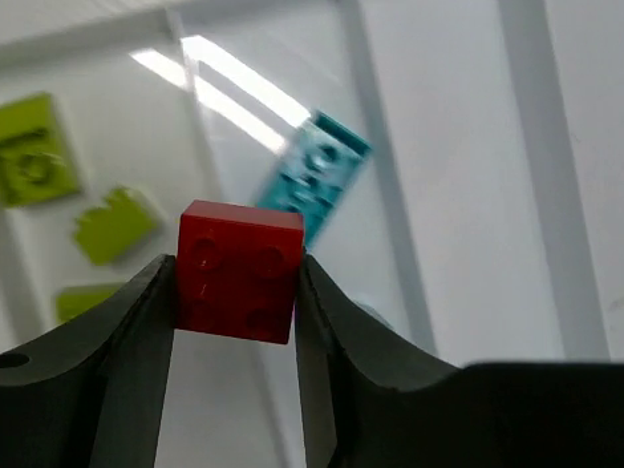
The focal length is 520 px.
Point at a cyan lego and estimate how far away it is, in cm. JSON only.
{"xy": [317, 176], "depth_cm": 24.3}
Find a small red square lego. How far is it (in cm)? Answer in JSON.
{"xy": [239, 271], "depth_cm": 13.3}
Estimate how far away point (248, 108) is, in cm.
25.6
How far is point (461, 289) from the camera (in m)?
0.272
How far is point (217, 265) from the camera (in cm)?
13.3
